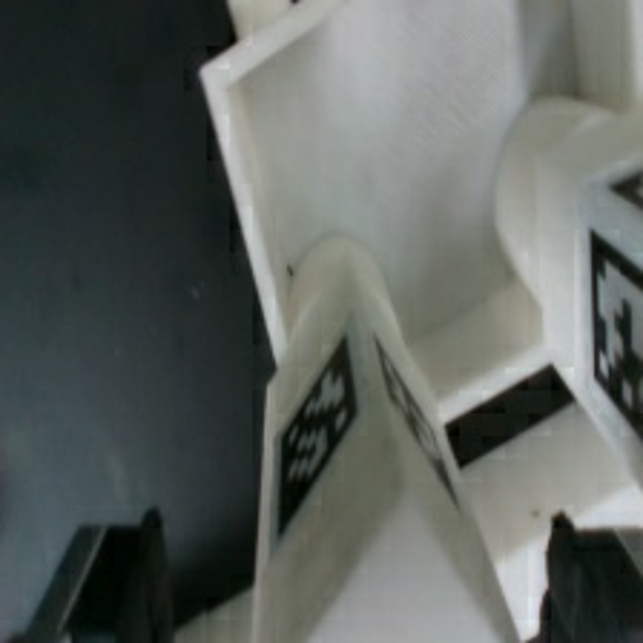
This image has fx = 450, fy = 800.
Operator: Need to know if the spot at (581, 121) is further from the camera than the spot at (322, 518).
Robot: yes
Operator: Tell me how far into the scene the spot at (584, 76) sits, measured from the camera. In cm, please. Round it.
Robot: I'd say 13 cm.
Operator: What distance separates the spot at (101, 343) from the spot at (581, 121) (cm)? Round it.
Robot: Around 14 cm.
Operator: Measure the spot at (351, 142) to the spot at (584, 76), straight line. In cm, please. Round it.
Robot: Estimated: 7 cm.
Operator: What's the z-distance of the spot at (365, 73) from the camera (cm)? Round it.
Robot: Its depth is about 13 cm.
